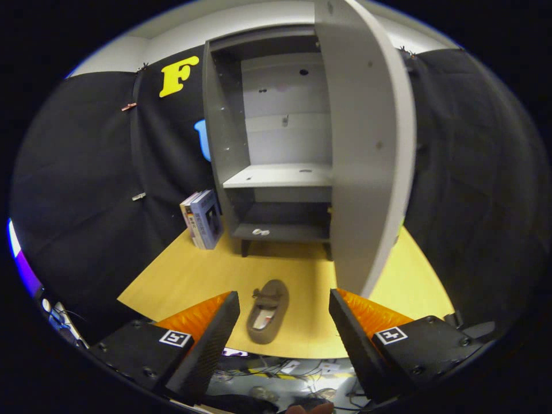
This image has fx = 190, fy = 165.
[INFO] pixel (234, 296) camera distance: 0.125 meters
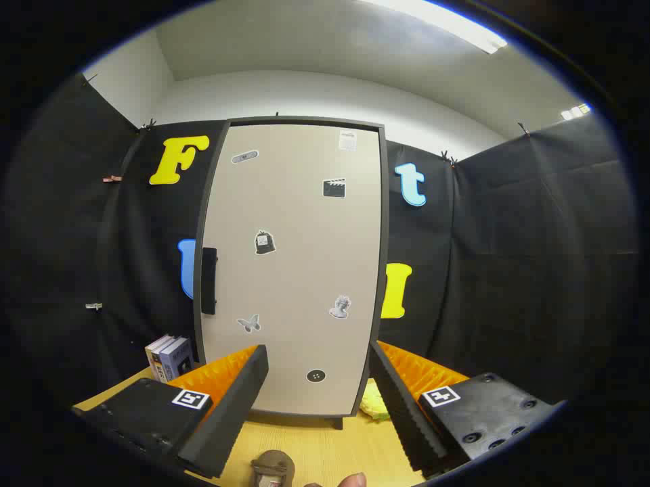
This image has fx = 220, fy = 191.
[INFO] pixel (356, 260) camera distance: 0.424 meters
